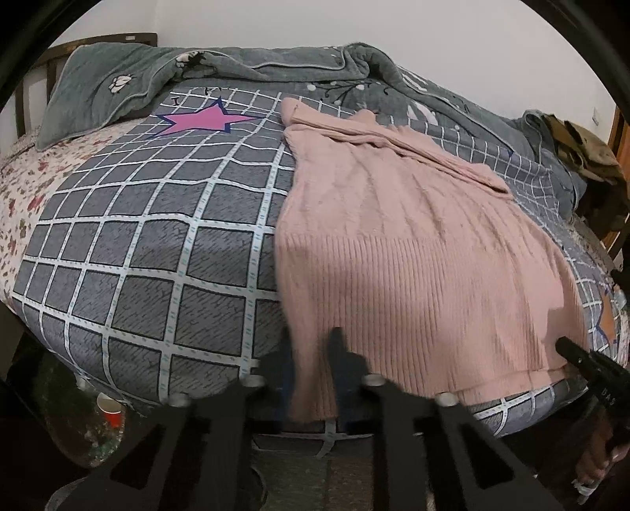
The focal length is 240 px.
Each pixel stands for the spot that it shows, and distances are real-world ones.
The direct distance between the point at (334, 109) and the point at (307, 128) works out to 237 mm.
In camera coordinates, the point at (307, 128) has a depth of 257 mm.
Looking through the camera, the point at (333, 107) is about 419 mm away.
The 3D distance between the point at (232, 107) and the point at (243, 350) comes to 419 mm.
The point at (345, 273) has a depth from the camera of 123 mm.
